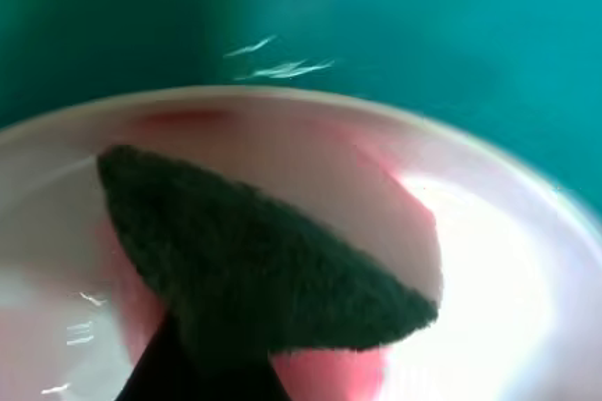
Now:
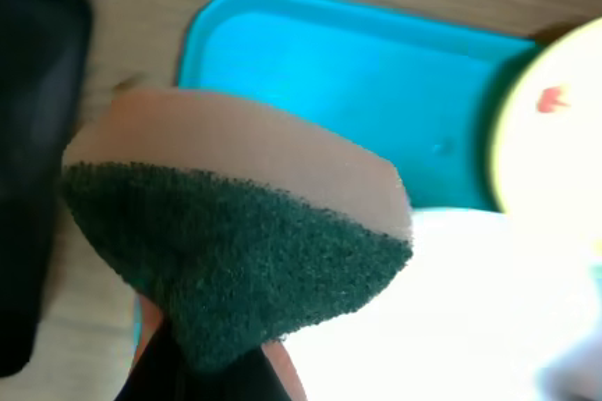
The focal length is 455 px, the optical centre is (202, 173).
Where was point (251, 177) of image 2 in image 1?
moved
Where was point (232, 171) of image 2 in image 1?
moved
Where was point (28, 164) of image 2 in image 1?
out of view
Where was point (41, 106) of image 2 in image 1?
out of view
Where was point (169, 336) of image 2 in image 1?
on the gripper
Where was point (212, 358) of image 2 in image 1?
on the gripper
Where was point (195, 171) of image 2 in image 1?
moved
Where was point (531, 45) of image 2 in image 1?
out of view
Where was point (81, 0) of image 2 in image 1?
out of view
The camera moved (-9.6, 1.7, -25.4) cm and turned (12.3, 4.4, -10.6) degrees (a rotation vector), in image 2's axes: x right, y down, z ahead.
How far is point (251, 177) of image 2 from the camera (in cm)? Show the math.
Match in image 1: it moved, so can't triangulate
Estimated depth ≈ 6.2 cm
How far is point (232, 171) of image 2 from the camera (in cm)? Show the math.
Match in image 1: it moved, so can't triangulate
Estimated depth ≈ 6.2 cm
